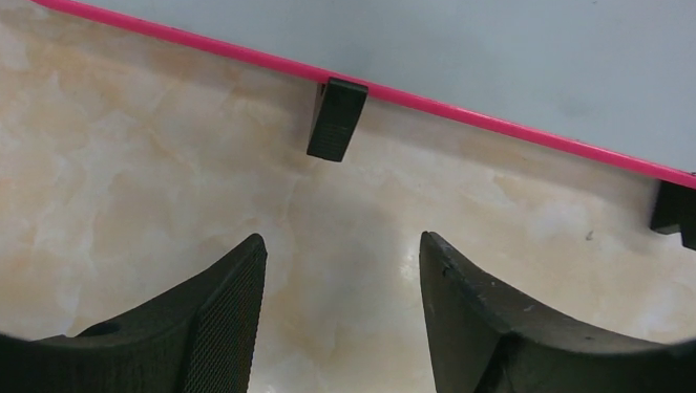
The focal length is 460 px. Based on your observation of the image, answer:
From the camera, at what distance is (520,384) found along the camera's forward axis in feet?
0.209

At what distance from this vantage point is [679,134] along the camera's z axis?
150mm

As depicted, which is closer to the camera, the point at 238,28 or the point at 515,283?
the point at 238,28

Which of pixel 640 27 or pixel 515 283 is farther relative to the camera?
pixel 515 283

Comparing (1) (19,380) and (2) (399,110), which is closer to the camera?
(1) (19,380)

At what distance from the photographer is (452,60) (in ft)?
0.479

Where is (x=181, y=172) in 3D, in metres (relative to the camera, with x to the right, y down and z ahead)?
(-0.064, -0.009, 0.174)

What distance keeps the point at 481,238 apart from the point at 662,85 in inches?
3.16

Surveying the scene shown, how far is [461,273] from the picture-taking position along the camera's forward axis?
0.358 ft

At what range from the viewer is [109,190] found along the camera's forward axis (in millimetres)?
172

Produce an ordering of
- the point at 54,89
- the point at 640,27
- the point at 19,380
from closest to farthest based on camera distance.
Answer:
the point at 19,380 → the point at 640,27 → the point at 54,89

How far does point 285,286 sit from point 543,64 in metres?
0.120

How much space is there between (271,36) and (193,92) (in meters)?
0.044

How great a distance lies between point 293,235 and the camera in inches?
6.96

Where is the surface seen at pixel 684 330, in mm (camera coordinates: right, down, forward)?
(139, 56, 189)

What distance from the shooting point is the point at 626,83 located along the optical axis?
143 mm

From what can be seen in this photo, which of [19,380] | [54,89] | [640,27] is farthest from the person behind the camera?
[54,89]

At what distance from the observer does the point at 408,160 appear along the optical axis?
180 millimetres

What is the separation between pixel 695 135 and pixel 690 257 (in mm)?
67

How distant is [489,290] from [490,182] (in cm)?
9.2

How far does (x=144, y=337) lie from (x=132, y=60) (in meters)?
0.141

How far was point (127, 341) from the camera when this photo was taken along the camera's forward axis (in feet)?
0.200

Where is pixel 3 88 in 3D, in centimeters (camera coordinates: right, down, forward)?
(-13.2, -4.1, 16.9)
